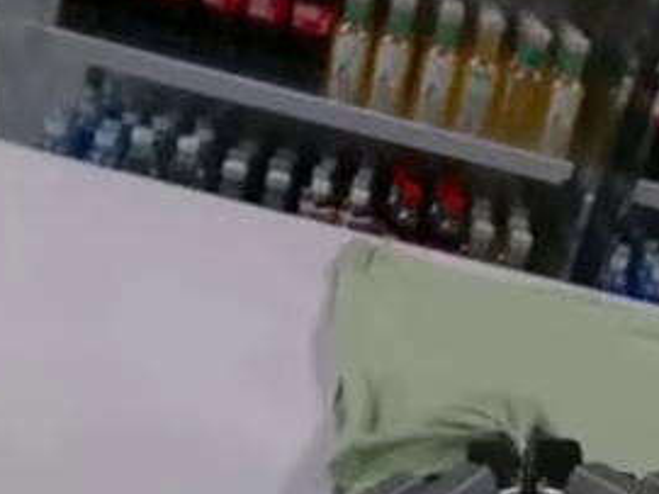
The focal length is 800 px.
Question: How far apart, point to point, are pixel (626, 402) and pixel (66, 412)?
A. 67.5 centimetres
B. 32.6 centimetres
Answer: B. 32.6 centimetres

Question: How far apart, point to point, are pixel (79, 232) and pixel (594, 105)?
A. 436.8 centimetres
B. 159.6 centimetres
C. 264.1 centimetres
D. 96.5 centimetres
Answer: D. 96.5 centimetres

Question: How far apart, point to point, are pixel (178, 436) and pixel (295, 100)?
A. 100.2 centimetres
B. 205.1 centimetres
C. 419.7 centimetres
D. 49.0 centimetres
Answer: A. 100.2 centimetres

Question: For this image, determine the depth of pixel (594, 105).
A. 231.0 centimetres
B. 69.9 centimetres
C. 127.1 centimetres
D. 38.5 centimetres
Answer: C. 127.1 centimetres

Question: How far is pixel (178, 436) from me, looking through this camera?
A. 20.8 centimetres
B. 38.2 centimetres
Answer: B. 38.2 centimetres

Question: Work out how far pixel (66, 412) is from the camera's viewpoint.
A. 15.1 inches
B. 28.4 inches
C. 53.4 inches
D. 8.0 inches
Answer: A. 15.1 inches

